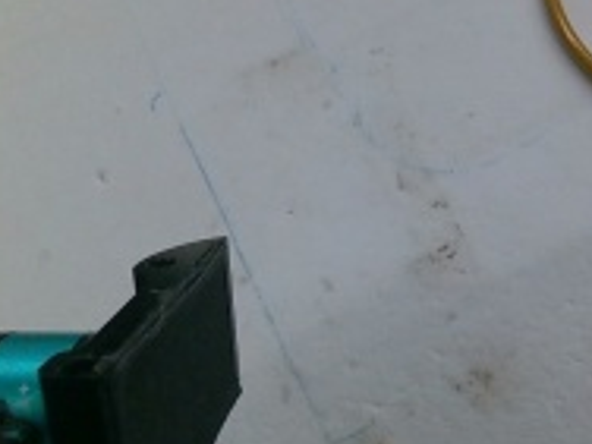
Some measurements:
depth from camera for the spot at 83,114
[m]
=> about 0.259 m
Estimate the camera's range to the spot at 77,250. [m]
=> about 0.229 m
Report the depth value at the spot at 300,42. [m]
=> about 0.244 m
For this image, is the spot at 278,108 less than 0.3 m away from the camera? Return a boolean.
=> true
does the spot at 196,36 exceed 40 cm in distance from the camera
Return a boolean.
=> false
